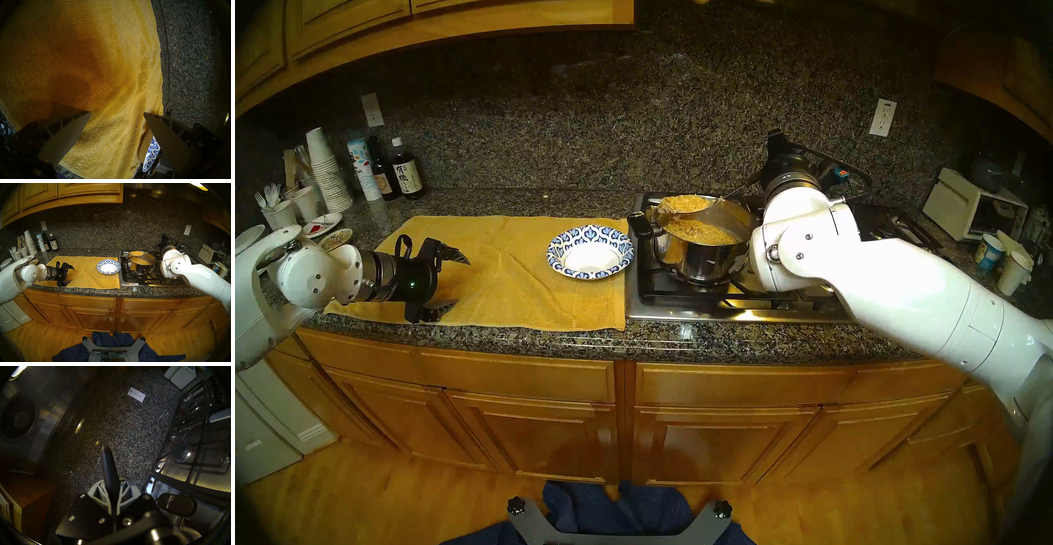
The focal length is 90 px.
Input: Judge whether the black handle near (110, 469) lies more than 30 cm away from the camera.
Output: Nope
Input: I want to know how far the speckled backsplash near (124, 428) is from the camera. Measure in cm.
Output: Approx. 53 cm
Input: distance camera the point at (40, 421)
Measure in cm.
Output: Approx. 39 cm
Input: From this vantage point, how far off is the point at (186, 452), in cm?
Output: Approx. 31 cm
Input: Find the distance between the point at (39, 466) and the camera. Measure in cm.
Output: Approx. 46 cm
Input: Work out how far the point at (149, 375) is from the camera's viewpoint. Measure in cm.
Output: Approx. 56 cm
